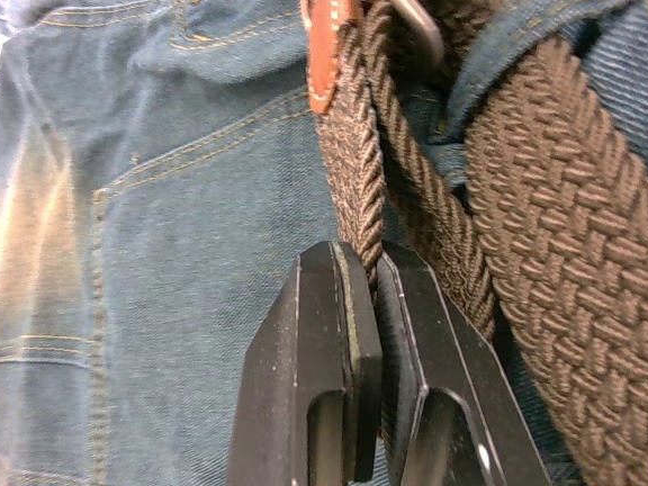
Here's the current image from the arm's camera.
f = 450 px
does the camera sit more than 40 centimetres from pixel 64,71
no
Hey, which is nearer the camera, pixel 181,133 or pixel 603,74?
pixel 603,74
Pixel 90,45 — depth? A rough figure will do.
22 centimetres
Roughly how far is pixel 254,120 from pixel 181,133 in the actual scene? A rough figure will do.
4 centimetres
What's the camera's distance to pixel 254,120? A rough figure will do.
14 centimetres
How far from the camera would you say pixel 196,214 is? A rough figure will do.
16 centimetres
